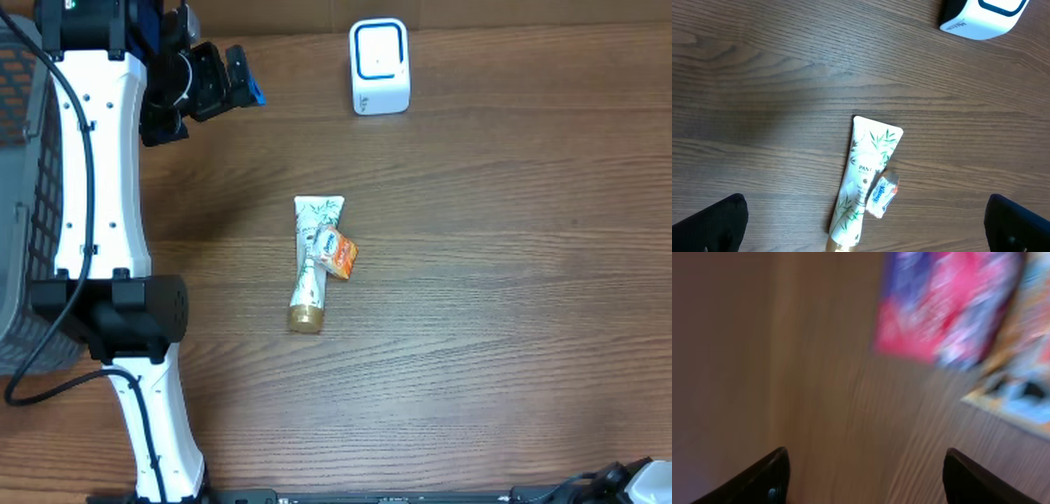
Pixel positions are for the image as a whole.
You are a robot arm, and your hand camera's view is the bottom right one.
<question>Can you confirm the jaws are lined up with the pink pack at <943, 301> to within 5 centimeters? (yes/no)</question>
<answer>No</answer>
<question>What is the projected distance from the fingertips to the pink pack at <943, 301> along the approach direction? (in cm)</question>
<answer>16.1</answer>
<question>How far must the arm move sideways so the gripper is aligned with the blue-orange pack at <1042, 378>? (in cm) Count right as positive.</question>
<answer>15.5</answer>
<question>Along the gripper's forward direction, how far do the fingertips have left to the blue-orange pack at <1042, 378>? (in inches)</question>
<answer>4.3</answer>
